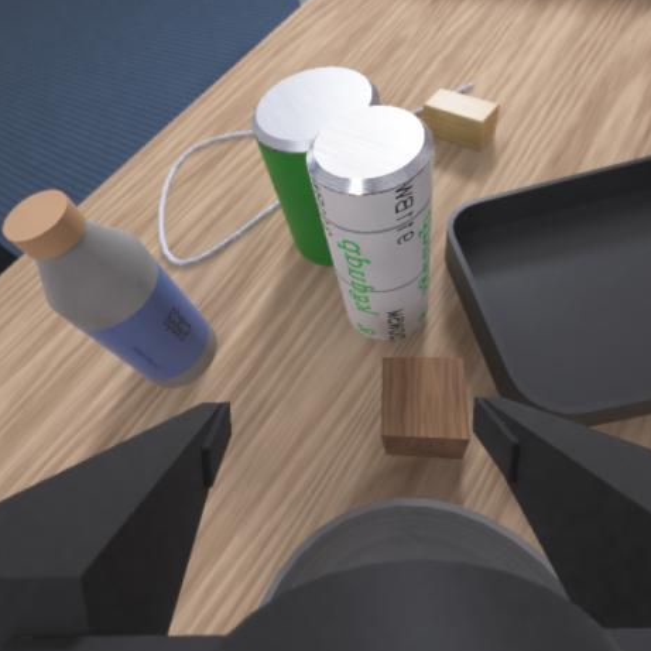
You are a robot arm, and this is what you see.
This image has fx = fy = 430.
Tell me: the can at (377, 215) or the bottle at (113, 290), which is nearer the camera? the can
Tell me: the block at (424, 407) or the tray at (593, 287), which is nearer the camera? the block
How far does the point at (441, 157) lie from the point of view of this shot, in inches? about 13.6 inches
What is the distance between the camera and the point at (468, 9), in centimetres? about 44.8 centimetres
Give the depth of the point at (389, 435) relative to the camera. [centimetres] about 20.7 centimetres
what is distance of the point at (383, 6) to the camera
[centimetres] about 48.4 centimetres
